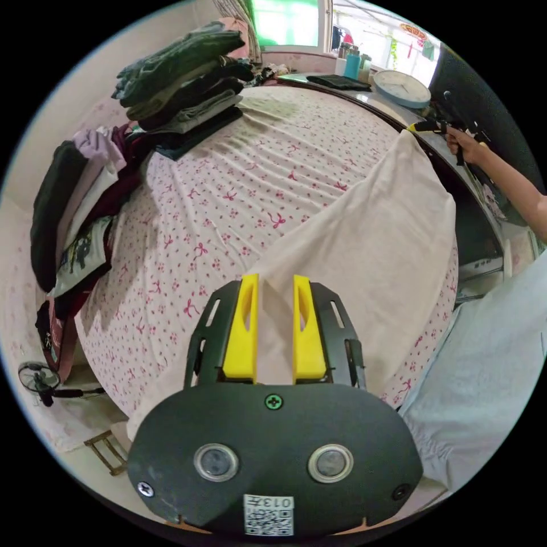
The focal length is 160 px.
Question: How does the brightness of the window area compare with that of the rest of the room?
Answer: It is much brighter.

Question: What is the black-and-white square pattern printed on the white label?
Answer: A QR code

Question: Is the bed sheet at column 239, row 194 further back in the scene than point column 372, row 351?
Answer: Yes.

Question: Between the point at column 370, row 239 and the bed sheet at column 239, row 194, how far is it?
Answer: Approximately 20.6 cm.

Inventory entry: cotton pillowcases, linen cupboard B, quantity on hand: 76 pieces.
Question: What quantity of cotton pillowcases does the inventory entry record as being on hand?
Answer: The entry records 76 pieces on hand.

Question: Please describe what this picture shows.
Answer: A fisheye view shows a gripper above a patterned bed sheet on which a pale cloth is spread and folded clothes are stacked, while a person's arm reaches in from the right.

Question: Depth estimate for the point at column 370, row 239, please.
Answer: Approximately 19.7 cm.

